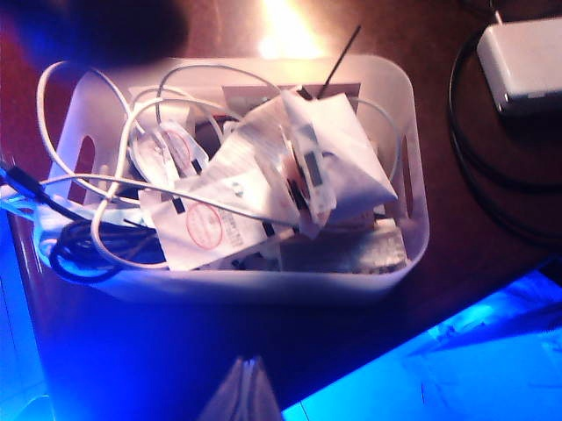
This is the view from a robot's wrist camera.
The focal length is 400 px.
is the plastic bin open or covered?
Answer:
open, no lid
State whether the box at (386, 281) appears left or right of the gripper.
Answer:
To grasp the box at (386, 281), the jaws have to slide right.
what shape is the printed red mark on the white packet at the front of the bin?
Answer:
oval, nearly a circle
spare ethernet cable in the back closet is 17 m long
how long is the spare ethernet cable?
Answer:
17 m
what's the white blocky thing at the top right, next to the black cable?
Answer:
looks like a power adapter
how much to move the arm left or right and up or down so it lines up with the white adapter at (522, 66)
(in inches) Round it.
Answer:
Lining the jaws up with the white adapter at (522, 66) requires a translation of 8 inches right and 0 inches up.
